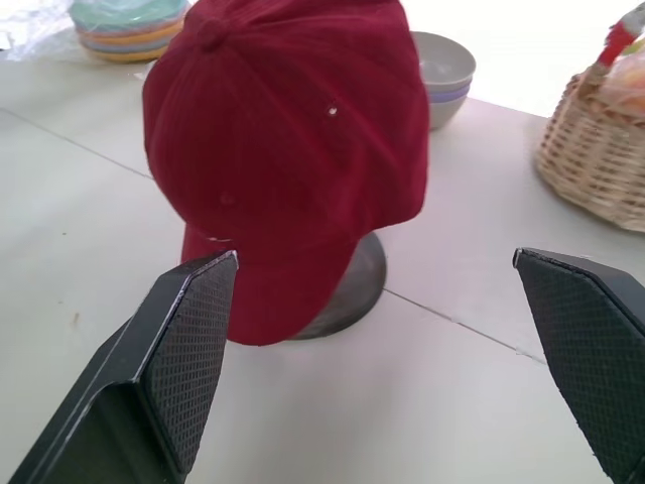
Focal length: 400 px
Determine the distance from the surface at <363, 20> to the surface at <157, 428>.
approximately 0.155 m
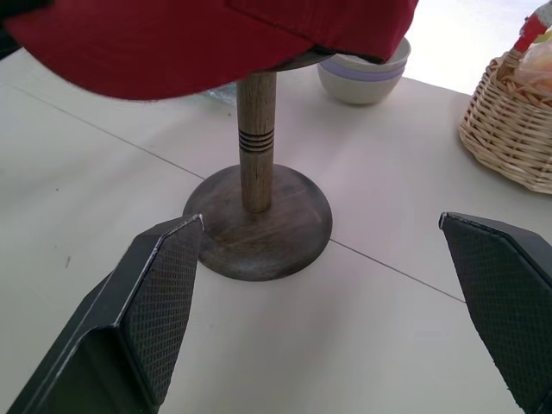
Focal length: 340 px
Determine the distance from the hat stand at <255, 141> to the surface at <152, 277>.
approximately 0.223 m
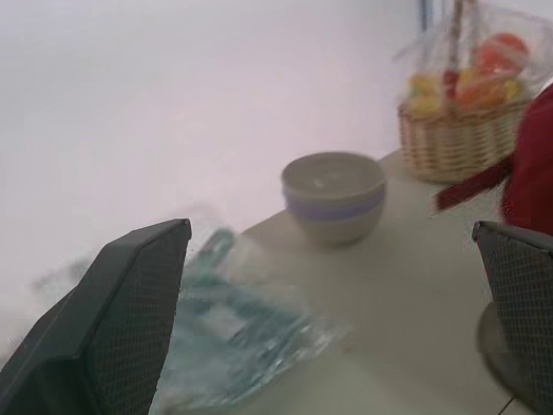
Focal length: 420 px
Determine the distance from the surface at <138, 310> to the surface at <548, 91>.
approximately 0.296 m
